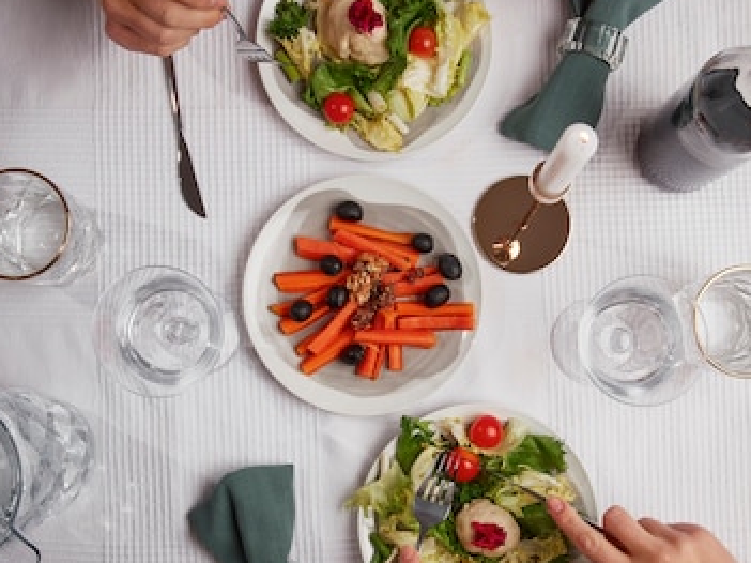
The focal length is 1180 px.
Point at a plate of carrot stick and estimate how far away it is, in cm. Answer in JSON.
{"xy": [362, 296], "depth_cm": 101.5}
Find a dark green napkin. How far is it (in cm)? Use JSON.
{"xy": [262, 559], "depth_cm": 100.4}
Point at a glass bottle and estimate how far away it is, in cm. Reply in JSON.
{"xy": [728, 112], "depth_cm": 94.5}
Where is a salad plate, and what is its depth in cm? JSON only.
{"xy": [580, 504], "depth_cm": 102.2}
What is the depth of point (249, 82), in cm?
105.0
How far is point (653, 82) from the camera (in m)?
1.070
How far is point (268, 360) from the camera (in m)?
1.019
